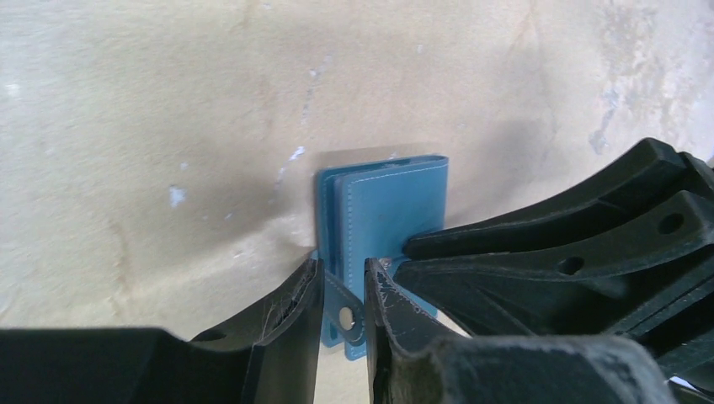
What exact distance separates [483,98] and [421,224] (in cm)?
9.3

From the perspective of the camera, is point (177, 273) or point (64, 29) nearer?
point (64, 29)

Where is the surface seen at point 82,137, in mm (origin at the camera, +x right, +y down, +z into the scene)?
(-96, -23, 123)

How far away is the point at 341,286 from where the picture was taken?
0.528 ft

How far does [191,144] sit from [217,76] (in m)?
0.029

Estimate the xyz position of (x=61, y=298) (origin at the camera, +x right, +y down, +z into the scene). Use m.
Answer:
(-0.111, 0.034, 0.132)

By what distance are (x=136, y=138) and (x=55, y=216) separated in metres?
0.038

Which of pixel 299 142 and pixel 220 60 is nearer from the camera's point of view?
pixel 220 60

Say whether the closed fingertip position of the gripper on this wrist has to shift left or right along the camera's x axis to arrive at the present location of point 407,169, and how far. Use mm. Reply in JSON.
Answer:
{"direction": "right", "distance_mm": 30}

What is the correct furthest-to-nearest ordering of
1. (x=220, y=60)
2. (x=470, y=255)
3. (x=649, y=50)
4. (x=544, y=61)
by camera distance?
1. (x=649, y=50)
2. (x=544, y=61)
3. (x=470, y=255)
4. (x=220, y=60)

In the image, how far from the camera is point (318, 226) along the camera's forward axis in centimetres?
18.2

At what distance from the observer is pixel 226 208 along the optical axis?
0.513ft

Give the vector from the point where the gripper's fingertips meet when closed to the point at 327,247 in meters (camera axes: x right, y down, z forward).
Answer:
(-0.010, -0.004, 0.033)

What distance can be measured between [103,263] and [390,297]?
4.42 inches

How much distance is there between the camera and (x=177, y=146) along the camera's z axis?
13.9cm

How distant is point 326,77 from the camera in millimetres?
165

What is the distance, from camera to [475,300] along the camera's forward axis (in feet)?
0.547

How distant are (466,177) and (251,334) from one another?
19.3 cm

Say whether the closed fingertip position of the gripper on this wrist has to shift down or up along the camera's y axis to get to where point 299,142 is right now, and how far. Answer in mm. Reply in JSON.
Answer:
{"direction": "up", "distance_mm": 54}

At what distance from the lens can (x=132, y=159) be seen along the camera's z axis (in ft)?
0.434

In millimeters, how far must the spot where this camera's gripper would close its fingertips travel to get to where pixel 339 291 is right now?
16

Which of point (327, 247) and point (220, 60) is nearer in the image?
point (220, 60)

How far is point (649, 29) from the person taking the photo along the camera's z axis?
31.9cm

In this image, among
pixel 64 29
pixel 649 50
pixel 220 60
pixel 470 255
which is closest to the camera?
pixel 64 29

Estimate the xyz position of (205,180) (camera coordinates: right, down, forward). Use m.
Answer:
(-0.064, -0.010, 0.148)

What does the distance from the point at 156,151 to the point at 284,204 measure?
58mm

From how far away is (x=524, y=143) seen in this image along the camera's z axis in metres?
0.262
